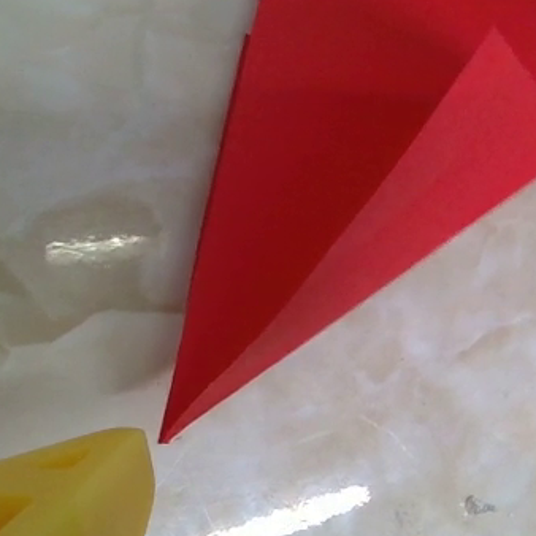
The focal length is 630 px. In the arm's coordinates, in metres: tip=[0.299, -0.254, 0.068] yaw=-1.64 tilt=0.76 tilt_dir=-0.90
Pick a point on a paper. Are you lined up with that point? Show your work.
Paper: pixel (376, 119)
Spot straight below the gripper: (222, 398)
Offset right in the image ≈ 0.040 m
Offset up in the image ≈ 0.065 m
Image right, in the arm's axes = (cos(yaw), sin(yaw)) = (cos(-1.64), sin(-1.64)) = (-0.069, -0.998)
Image up, in the arm's axes = (-sin(yaw), cos(yaw)) = (0.998, -0.069)
Move = offset right × image right + offset up × image up = 0.040 × (-0.069, -0.998) + 0.065 × (0.998, -0.069) = (0.062, -0.044) m
Target = tip + move = (0.299, -0.254) + (0.062, -0.044) = (0.361, -0.298) m
Distance to move = √(0.062² + (-0.044)²) = 0.076 m
Lined up (within 0.02 m)? 0.076 ≥ 0.02, so no
